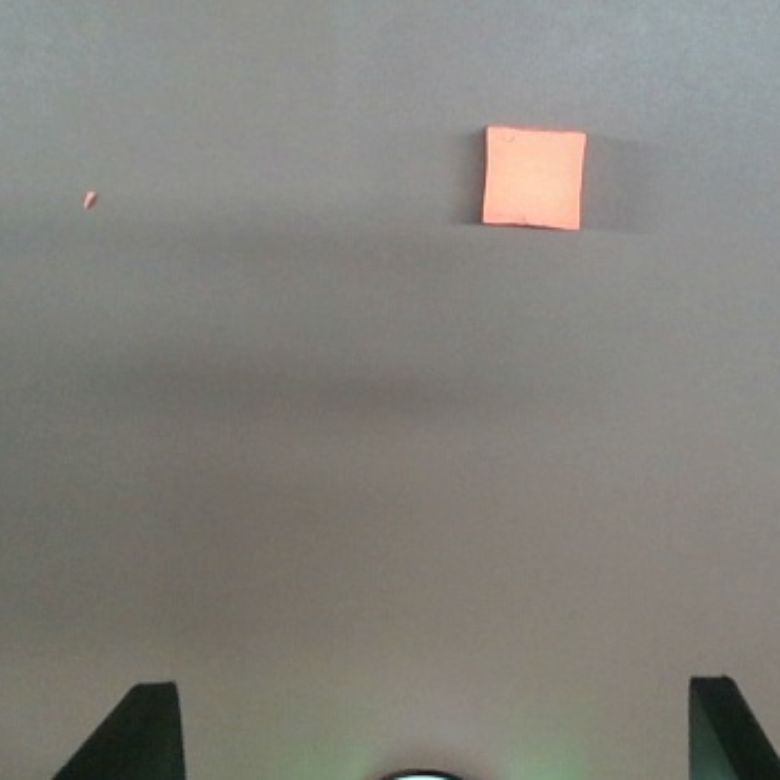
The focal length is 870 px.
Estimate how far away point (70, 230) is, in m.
0.625
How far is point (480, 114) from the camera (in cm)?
58.7
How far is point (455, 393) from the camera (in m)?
0.646
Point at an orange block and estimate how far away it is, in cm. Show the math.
Location: (535, 163)
Endpoints: (530, 226), (536, 131)
Apparent span = √((536 − 530)² + (226 − 131)²) = 95 px
Real span ≈ 5.9 cm
Depth = focal length × real span / apparent span = 870 × 5.9 / 95 = 54.0 cm
